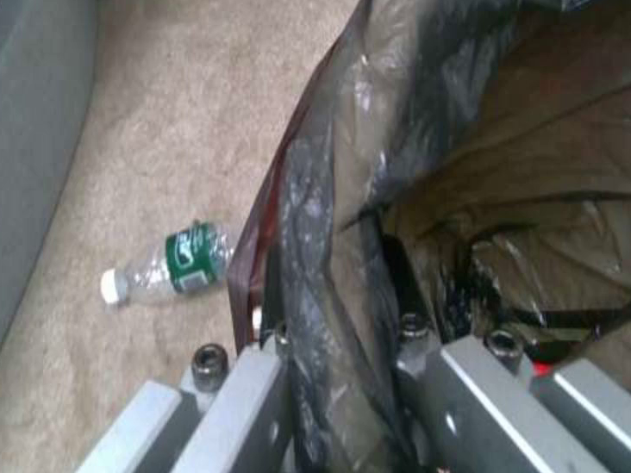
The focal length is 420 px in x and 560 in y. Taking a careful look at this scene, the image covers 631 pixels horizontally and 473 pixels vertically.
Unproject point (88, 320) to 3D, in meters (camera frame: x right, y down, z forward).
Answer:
(-0.315, 0.088, 0.580)

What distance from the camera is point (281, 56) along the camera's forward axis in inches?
29.61

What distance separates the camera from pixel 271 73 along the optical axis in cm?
73.6

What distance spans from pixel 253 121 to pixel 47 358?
0.392 metres

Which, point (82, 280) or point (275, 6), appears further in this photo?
point (275, 6)

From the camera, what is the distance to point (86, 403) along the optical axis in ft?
1.744

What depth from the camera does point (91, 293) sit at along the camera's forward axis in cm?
59.7

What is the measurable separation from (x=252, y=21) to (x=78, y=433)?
593mm

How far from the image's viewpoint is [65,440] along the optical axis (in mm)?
514

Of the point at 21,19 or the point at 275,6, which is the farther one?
the point at 275,6

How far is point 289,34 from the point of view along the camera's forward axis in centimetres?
77.8

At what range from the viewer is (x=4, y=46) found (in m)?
0.525

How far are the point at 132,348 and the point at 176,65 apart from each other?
409 millimetres

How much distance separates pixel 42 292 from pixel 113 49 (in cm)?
40.6

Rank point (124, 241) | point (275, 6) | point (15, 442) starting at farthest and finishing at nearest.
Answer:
point (275, 6) > point (124, 241) > point (15, 442)

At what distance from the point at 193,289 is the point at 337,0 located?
1.678ft

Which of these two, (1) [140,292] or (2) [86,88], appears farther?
(2) [86,88]

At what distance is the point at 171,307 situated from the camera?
0.575 meters

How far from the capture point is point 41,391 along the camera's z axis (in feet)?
1.779

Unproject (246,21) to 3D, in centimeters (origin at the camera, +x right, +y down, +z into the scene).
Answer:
(-13.1, -30.9, 80.6)

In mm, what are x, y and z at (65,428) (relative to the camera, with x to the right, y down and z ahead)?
(-310, 179, 520)

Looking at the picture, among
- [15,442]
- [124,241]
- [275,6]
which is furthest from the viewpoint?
[275,6]

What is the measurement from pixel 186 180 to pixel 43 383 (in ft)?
0.941
